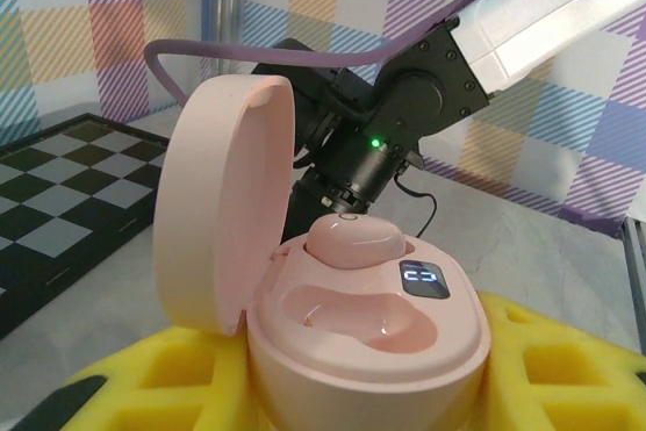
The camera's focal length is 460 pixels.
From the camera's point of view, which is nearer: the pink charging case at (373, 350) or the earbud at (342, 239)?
the pink charging case
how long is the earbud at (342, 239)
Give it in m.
0.020 m
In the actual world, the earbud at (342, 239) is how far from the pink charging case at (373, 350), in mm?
28 mm
